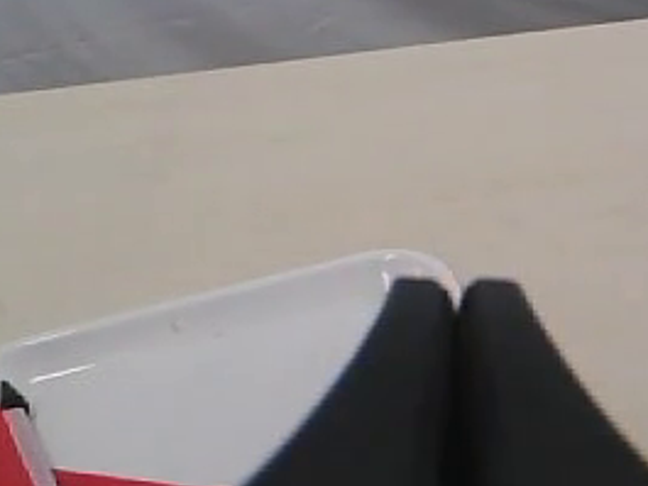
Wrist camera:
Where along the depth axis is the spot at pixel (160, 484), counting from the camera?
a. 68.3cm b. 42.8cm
b
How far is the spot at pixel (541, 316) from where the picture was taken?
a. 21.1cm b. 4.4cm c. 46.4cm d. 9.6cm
c
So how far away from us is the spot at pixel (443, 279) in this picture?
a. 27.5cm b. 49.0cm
b
